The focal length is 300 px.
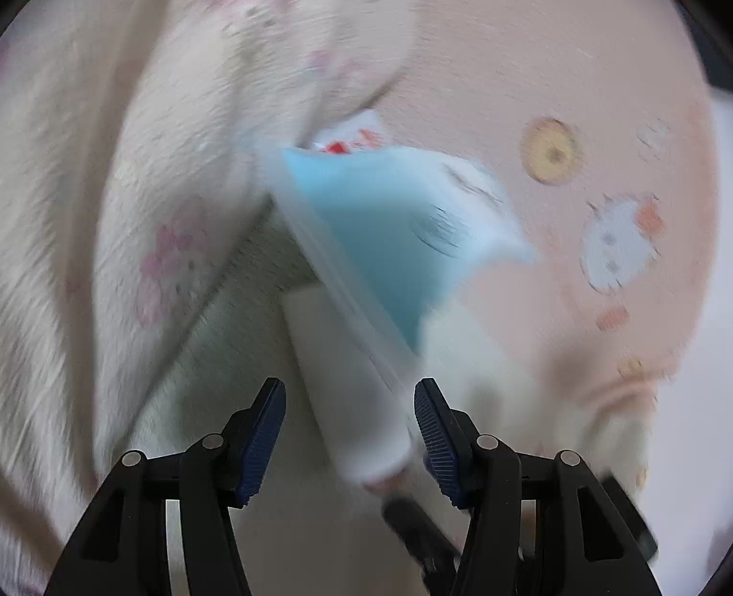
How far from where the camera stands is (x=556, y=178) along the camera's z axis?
22.0 cm

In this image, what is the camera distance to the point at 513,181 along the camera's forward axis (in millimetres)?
227

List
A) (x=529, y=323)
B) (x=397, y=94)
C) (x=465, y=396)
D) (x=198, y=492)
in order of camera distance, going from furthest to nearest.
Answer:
1. (x=529, y=323)
2. (x=465, y=396)
3. (x=397, y=94)
4. (x=198, y=492)

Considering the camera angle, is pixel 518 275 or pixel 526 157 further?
pixel 518 275

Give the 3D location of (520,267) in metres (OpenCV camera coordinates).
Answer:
(0.166, -0.034, 0.287)

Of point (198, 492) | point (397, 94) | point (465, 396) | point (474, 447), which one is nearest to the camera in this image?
point (198, 492)

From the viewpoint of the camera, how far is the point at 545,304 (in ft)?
1.091

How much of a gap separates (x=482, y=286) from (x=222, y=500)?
277mm

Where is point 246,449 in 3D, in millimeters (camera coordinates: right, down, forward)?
(-33, 42, 70)

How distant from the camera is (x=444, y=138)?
0.207 meters

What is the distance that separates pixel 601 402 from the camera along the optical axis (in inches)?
19.17

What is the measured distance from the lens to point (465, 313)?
265mm

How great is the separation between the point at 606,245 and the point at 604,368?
0.339 metres

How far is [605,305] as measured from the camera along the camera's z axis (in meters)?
0.349

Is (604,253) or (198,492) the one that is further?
(604,253)

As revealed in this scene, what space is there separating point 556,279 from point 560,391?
29.4 centimetres

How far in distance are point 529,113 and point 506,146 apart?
3.8 centimetres

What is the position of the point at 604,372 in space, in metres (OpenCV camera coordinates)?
(0.505, 0.150, 0.459)

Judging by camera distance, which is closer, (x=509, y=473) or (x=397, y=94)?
(x=509, y=473)

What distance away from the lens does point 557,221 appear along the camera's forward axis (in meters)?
0.254

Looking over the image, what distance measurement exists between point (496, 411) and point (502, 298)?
0.404ft

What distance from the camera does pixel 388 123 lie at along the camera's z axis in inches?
7.86

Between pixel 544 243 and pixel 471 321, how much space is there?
0.403 ft
